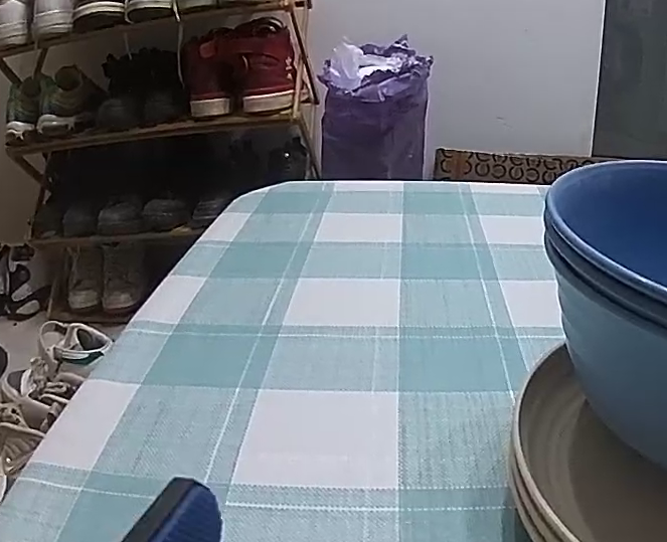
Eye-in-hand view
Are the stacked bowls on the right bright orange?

No, they're blue.

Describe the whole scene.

A table covered with a teal and white checked cloth fills most of the view, with blue bowls stacked on beige plates at the right. Behind it on the left is a rack full of shoes, with more footwear on the floor, and a purple bag stands against the pale wall. Part of a blue and black object pokes in at the bottom edge.

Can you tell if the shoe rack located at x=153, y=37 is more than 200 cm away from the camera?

no

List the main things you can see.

Table with a checked cloth, bowls, plates, shoes, shoe rack, bag

